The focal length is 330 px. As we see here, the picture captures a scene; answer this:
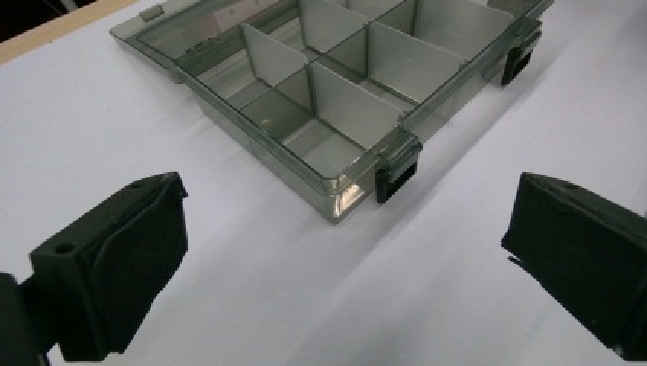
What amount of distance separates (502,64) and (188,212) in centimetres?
21.2

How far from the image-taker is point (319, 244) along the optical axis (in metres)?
0.162

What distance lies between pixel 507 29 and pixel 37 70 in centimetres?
35.0

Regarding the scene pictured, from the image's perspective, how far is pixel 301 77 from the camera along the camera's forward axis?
17.8 centimetres

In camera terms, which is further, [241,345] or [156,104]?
[156,104]

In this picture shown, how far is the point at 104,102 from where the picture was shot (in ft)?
0.791

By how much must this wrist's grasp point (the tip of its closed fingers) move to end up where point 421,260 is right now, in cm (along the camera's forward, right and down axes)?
(4.1, 3.5, 3.4)

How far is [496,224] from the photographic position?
15.9 centimetres

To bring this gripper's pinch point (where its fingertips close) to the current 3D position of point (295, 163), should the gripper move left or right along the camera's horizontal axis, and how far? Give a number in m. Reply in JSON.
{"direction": "left", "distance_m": 0.022}

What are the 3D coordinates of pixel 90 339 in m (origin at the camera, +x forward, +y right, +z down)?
(0.061, -0.043, 0.029)

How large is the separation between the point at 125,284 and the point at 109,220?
0.014m

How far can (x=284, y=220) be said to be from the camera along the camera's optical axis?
0.561 ft

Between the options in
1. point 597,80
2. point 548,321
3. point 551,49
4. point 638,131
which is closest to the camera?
point 548,321

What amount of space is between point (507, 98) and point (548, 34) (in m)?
0.080

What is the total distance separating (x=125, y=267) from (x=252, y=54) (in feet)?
0.606

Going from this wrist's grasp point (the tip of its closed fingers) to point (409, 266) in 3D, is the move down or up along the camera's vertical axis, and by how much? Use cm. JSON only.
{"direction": "down", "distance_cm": 3.6}

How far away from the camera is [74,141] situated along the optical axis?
0.725 feet

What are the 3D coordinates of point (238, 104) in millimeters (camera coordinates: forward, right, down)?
(223, -57, -53)

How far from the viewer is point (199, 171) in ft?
0.641

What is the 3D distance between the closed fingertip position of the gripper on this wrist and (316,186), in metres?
0.028

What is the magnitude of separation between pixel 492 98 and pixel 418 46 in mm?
65

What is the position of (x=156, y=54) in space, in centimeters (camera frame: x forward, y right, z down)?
(26.6, -13.5, -10.4)

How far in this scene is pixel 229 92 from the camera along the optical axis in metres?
0.233

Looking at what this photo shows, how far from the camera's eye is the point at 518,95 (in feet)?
0.677

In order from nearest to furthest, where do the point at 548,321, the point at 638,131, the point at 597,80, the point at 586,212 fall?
the point at 586,212, the point at 548,321, the point at 638,131, the point at 597,80

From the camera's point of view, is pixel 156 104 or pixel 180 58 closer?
pixel 180 58
